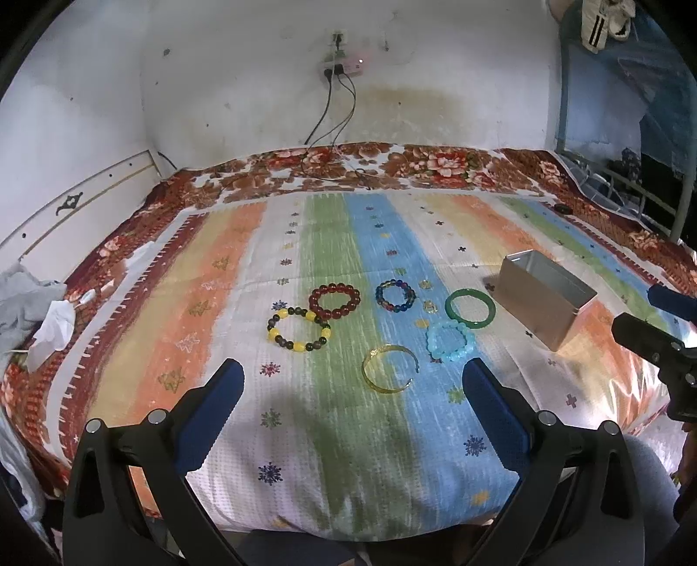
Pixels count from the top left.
greater camera distance (the striped mat at (226,305), the open gold cuff at (389,368)) ... The striped mat.
measured depth of the point at (165,339) ... 31.1 centimetres.
the point at (238,478) camera range ... 17.9 centimetres.
